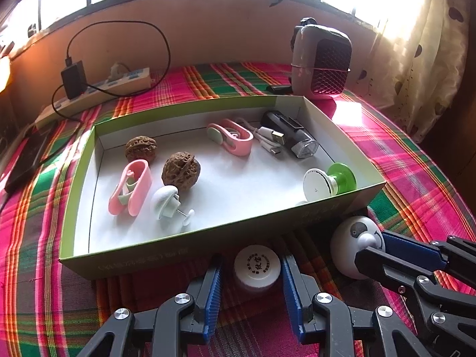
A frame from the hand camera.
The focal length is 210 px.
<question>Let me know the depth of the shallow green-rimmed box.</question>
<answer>10.9 cm</answer>
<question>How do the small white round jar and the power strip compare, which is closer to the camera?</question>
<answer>the small white round jar</answer>
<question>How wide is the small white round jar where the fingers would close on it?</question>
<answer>2.7 cm</answer>
